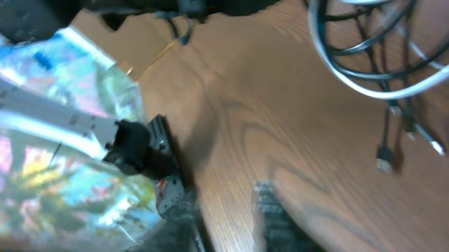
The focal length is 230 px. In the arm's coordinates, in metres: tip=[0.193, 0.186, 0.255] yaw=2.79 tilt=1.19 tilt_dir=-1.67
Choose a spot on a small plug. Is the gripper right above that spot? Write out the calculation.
Small plug: pixel (386, 155)
Spot straight below the gripper: below the picture
Offset right in the picture ~ 0.099 m
Offset up in the picture ~ 0.130 m
Picture right, in the arm's axes = (cos(yaw), sin(yaw)) = (cos(2.79), sin(2.79)) = (-0.939, 0.344)
Picture up, in the arm's axes = (-sin(yaw), cos(yaw)) = (-0.344, -0.939)
Move = offset right * picture right + offset up * picture up = 0.099 * (-0.939, 0.344) + 0.130 * (-0.344, -0.939) = (-0.138, -0.088) m
New position = tip + move = (0.193, 0.186) + (-0.138, -0.088) = (0.055, 0.098) m
Length of the move = sqrt((-0.138)**2 + (-0.088)**2) = 0.164 m
Lined up (within 0.02 m)? 0.164 >= 0.02, so no
